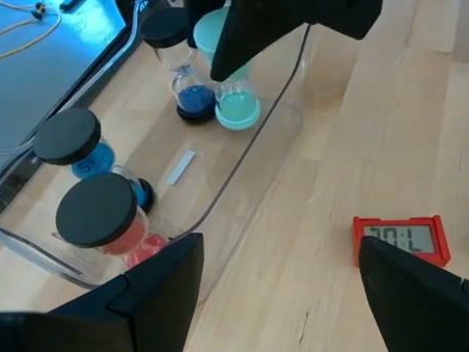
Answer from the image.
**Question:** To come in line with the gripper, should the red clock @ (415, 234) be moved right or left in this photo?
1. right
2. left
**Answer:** 2

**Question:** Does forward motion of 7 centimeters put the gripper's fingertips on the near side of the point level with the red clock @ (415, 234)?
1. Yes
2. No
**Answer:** 1

